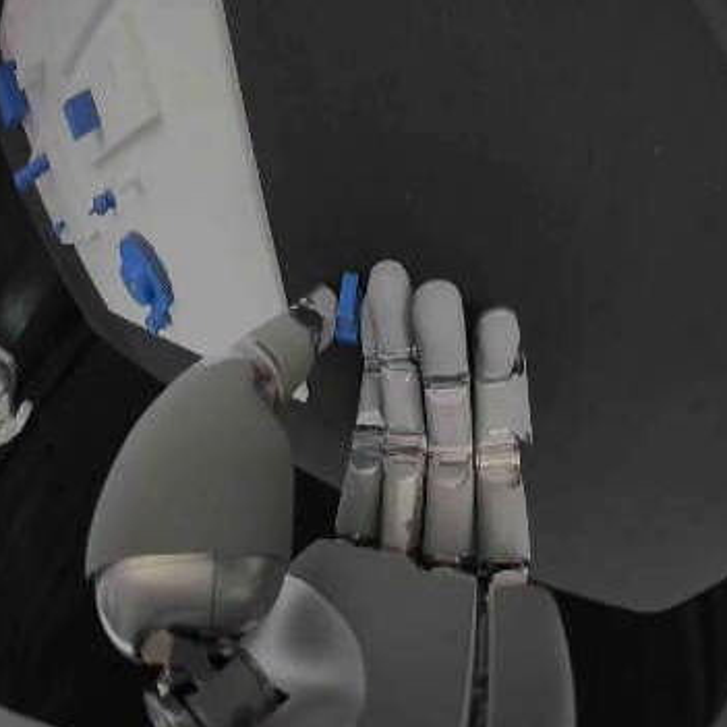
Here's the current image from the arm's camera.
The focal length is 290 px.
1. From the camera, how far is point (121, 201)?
15 centimeters
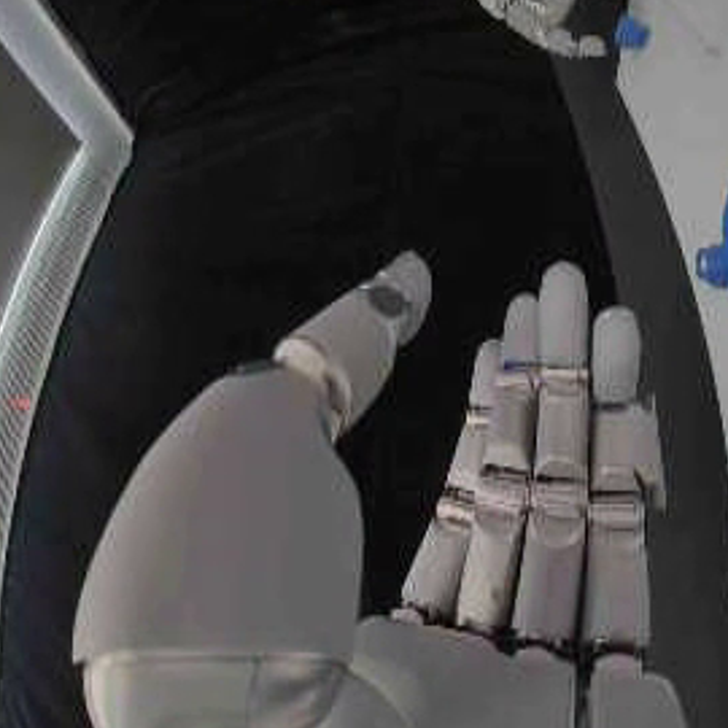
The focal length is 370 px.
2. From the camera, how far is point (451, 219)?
74 centimeters
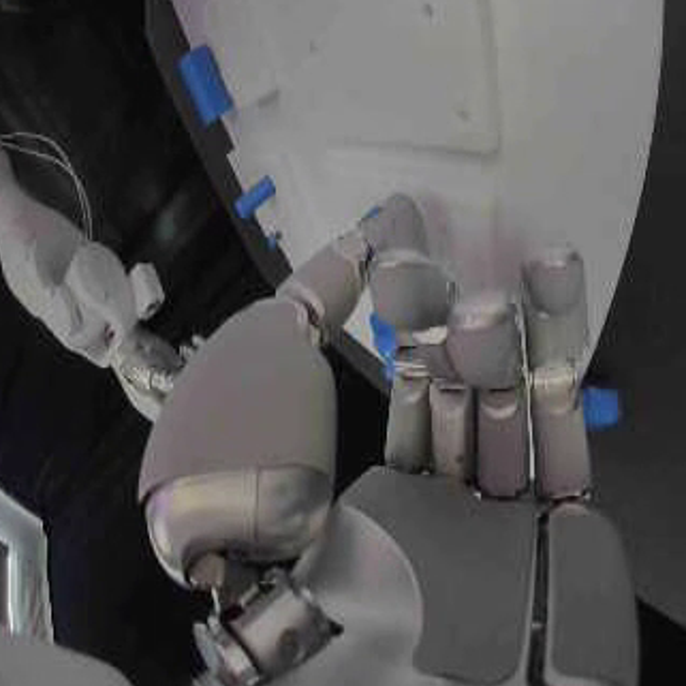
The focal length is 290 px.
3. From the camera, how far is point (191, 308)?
134 centimeters
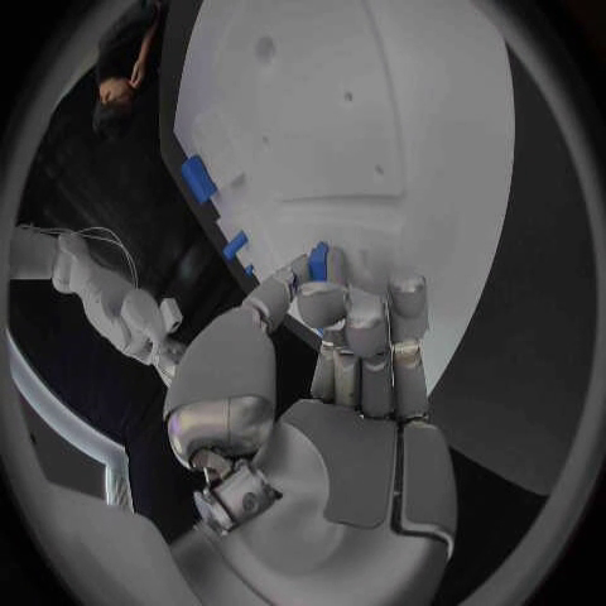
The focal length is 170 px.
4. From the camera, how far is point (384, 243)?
9 centimeters
